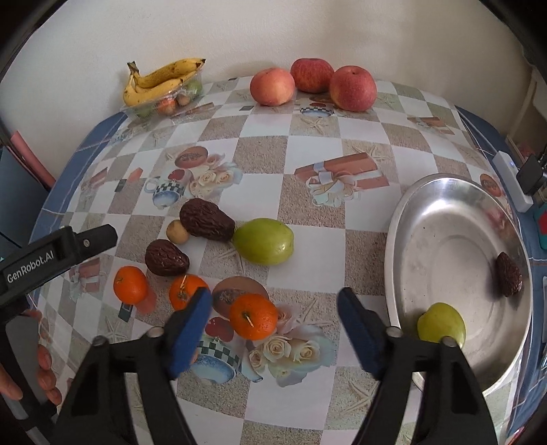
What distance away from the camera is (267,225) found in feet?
0.54

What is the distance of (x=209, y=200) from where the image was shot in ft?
0.74

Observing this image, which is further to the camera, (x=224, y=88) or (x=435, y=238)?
(x=224, y=88)

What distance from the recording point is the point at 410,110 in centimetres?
27.1

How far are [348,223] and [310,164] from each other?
0.08 metres

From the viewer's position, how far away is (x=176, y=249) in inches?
7.15

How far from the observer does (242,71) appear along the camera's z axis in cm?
36.9

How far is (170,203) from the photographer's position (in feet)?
0.77

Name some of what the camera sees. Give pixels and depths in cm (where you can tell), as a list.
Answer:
- green fruit (441,323): 11.0 cm
- small tan fruit (177,232): 18.8 cm
- dark wrinkled fruit (508,274)
- mandarin (131,285): 16.3 cm
- steel plate (441,212): 17.7 cm

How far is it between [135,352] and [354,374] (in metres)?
0.15

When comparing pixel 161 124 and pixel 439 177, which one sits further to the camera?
pixel 161 124

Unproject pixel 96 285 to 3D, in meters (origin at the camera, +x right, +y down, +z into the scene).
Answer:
(-0.230, 0.066, 0.196)

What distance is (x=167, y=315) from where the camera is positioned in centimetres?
17.3

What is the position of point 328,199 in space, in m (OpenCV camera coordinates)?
(0.056, -0.037, 0.205)

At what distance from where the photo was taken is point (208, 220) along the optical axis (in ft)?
0.60

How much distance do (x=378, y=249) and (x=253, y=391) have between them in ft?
0.55

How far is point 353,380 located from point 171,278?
0.19 metres

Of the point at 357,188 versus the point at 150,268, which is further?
the point at 357,188
